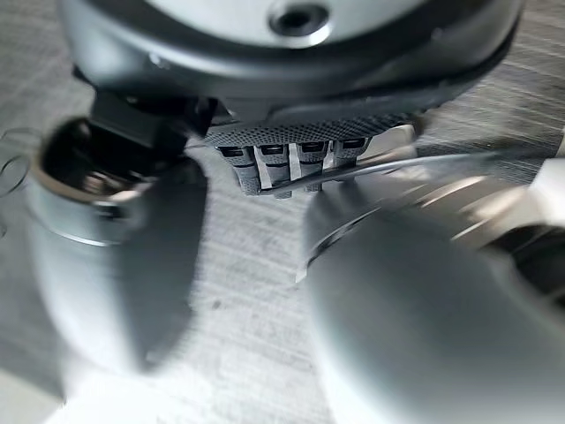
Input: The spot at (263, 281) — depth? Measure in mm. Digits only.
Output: 808
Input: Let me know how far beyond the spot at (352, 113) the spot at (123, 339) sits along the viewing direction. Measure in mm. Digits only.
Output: 20
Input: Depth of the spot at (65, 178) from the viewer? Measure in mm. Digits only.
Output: 59
